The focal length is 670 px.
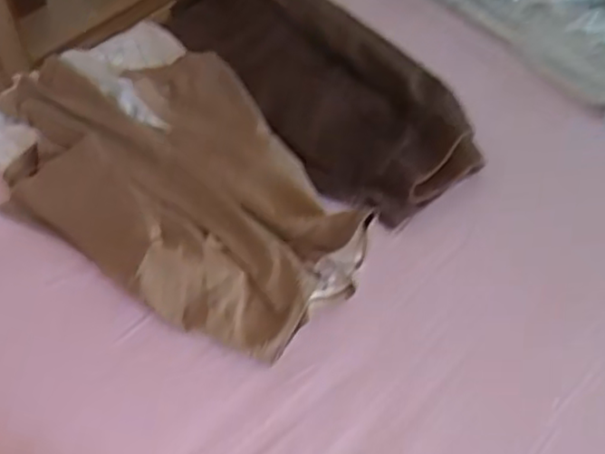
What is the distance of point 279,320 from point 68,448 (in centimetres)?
19.4

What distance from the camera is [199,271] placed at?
56.1 centimetres

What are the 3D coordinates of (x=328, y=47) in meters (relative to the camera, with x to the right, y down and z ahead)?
(0.026, -0.192, 0.728)

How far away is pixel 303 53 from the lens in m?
0.717

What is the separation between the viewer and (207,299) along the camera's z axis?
21.74 inches

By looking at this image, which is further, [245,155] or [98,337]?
[245,155]

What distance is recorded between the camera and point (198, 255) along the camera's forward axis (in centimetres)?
57.7

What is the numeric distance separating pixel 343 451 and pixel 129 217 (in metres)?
0.264

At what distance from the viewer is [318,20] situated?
75.9cm

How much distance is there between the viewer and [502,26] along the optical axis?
0.798 metres

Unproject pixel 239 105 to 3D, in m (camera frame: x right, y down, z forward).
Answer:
(-0.065, -0.123, 0.677)

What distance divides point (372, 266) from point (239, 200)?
0.134 meters

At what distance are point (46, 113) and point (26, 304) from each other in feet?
0.673

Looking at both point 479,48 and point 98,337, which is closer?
point 98,337

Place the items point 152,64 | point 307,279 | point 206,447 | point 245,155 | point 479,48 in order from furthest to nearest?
point 479,48 > point 152,64 > point 245,155 > point 307,279 > point 206,447

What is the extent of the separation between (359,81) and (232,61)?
0.458 feet

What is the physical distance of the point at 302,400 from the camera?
53.9cm

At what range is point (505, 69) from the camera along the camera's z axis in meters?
0.786

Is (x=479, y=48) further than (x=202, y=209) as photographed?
Yes

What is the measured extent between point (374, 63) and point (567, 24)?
0.774ft

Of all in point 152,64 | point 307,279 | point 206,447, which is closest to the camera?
point 206,447

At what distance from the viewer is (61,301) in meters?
0.567

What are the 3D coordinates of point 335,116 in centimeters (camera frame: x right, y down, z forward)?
(3.2, -11.0, 67.6)
